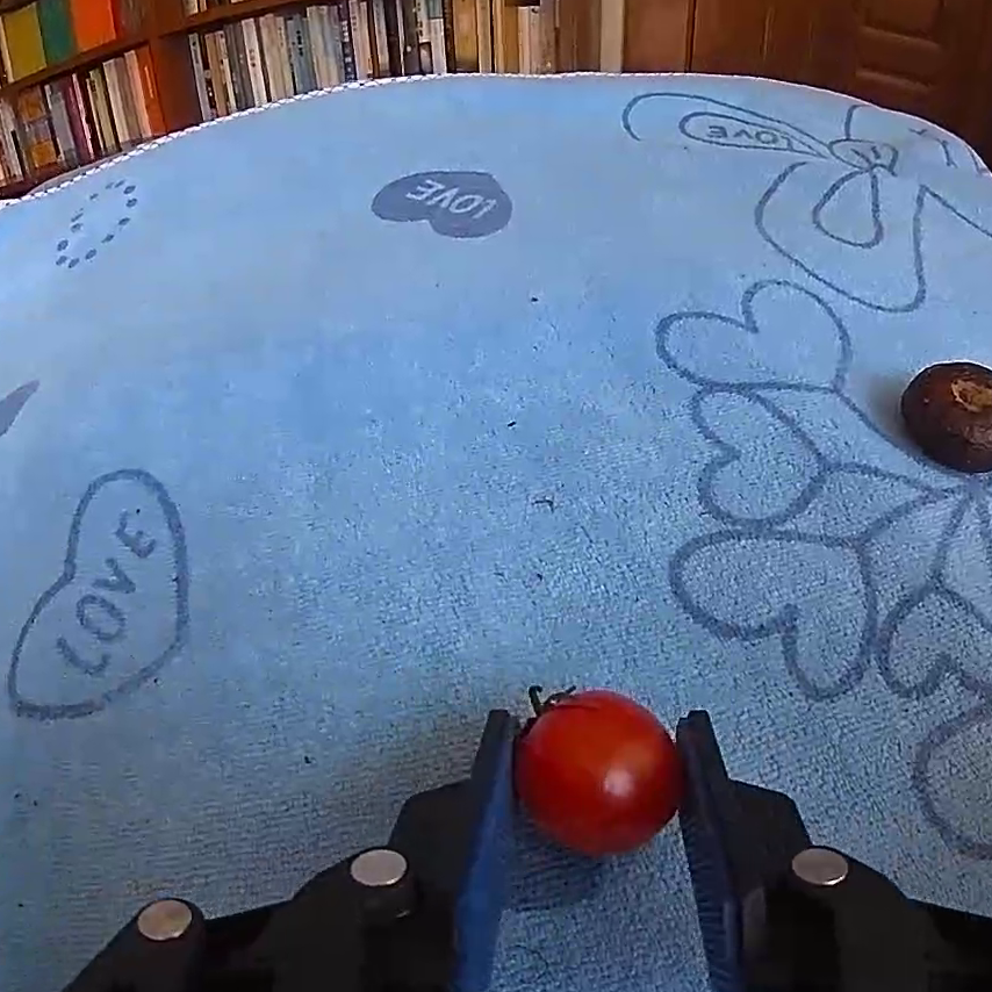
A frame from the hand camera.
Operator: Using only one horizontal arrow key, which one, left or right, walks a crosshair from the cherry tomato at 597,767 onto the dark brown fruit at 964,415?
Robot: Right.
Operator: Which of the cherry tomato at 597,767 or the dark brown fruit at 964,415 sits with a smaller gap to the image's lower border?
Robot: The cherry tomato.
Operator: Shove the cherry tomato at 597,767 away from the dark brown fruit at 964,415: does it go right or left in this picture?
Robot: Left.
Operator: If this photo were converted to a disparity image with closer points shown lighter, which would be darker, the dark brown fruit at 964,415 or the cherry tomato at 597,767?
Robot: The dark brown fruit.
